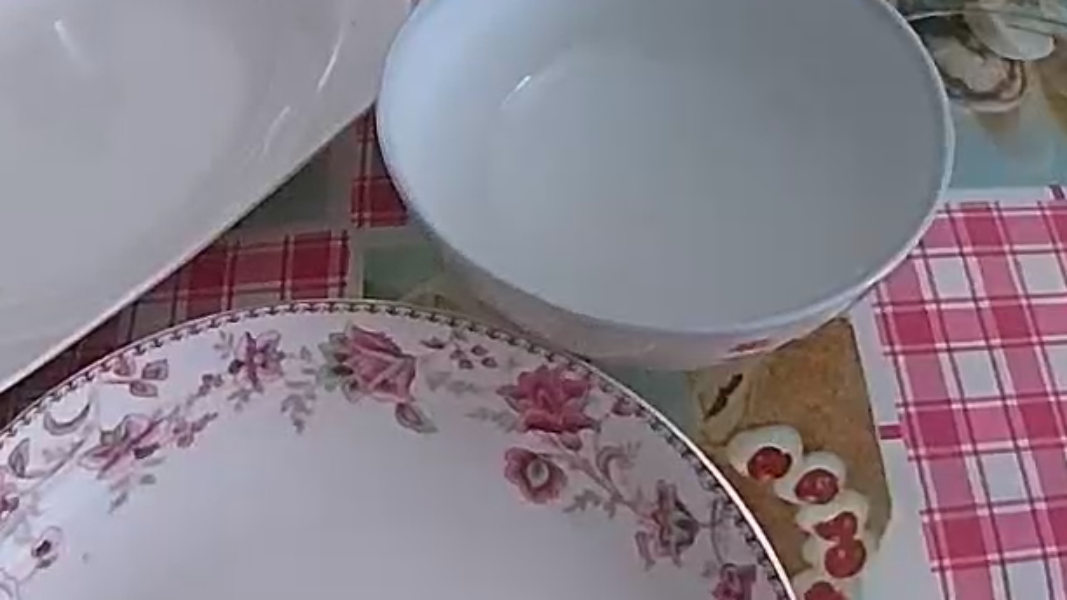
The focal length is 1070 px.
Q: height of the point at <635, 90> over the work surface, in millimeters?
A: 26 mm
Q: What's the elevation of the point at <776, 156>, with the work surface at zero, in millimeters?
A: 28 mm
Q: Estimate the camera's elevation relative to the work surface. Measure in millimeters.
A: 205 mm
